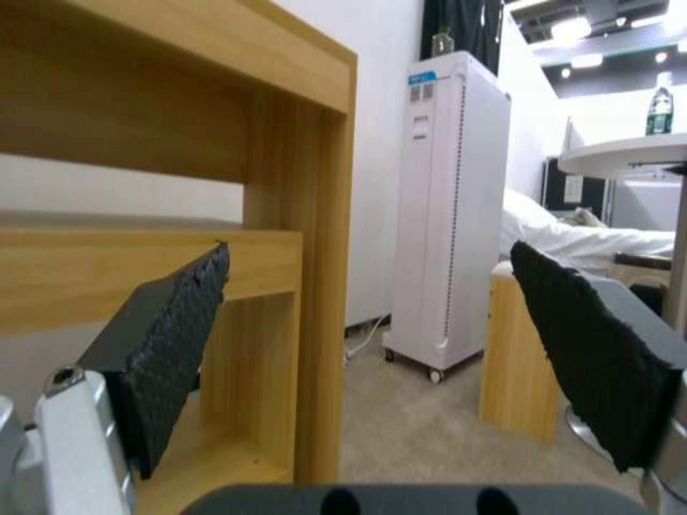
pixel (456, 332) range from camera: 154 cm.
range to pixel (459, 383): 150 cm.
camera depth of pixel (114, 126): 69 cm.
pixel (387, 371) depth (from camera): 157 cm.
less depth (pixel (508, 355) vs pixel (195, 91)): Pixel (195, 91).
